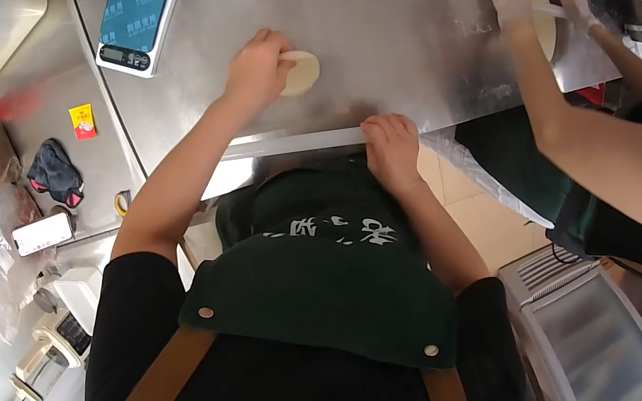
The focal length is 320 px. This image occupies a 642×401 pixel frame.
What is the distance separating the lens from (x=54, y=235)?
559mm

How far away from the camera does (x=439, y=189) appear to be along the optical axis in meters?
1.410

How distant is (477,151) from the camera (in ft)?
2.221

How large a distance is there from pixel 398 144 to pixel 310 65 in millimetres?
172

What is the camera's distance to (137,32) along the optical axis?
42.2 centimetres

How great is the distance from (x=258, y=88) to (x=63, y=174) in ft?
1.792

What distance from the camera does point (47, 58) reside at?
443 mm

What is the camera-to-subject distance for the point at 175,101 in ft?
1.660

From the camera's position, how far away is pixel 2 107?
47.9cm

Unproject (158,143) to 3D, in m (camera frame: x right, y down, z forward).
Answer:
(-0.306, -0.111, 0.539)

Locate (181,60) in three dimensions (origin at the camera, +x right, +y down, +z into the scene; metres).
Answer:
(-0.234, -0.249, 0.475)

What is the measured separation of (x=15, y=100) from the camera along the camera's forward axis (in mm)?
478

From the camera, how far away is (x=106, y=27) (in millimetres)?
409

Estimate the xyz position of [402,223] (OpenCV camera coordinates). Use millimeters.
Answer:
(109, 30, 410)
